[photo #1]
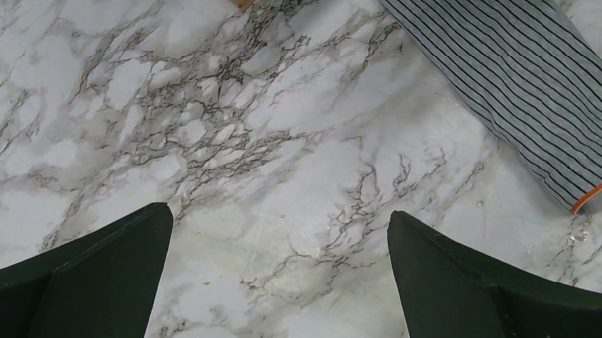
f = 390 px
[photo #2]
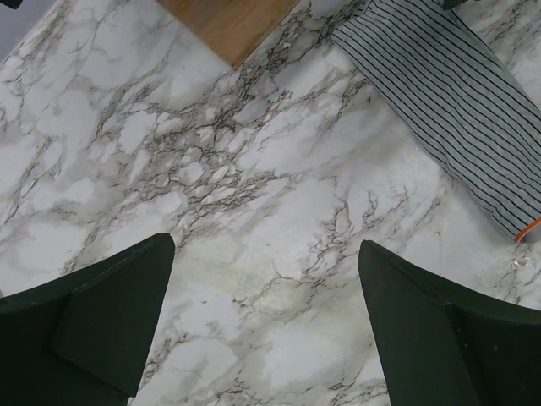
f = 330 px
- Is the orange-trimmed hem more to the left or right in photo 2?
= right
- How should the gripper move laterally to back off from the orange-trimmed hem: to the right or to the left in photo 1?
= left
